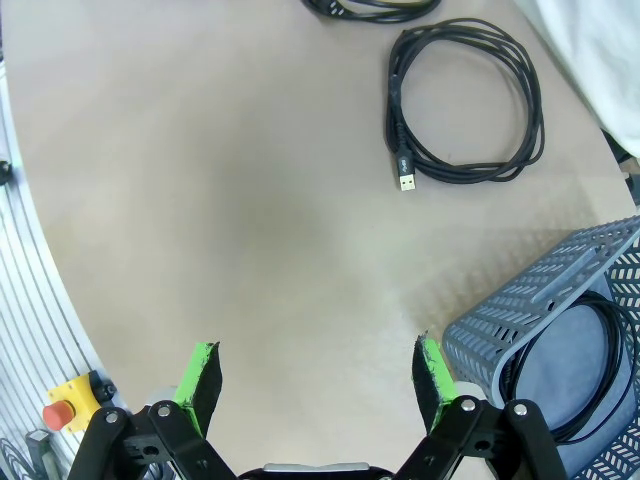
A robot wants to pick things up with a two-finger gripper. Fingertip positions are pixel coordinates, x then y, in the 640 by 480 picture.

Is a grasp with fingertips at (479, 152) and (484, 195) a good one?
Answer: Yes

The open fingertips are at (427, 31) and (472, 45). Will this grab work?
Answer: No

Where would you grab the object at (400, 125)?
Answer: [[372, 104], [411, 102]]

